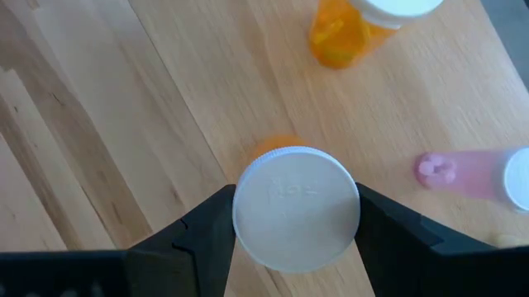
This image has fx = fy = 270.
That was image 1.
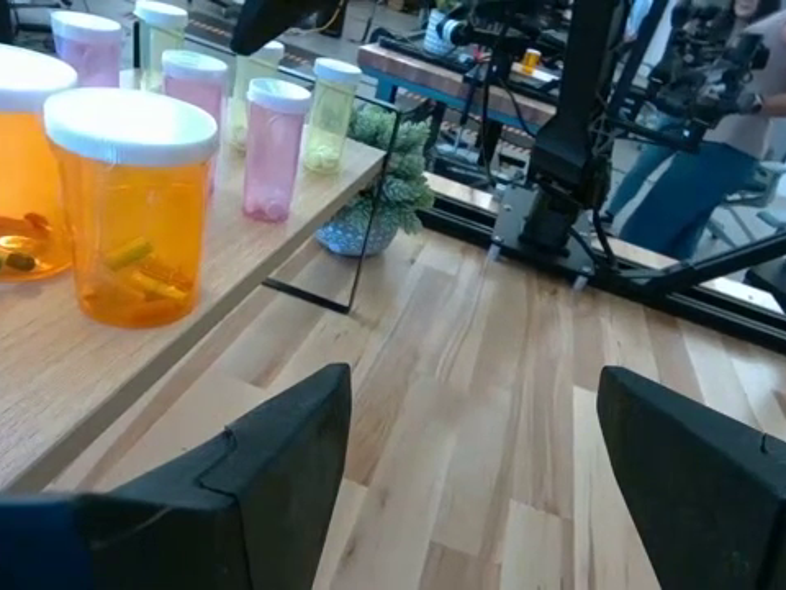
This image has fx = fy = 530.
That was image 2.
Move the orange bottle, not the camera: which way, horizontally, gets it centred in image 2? right
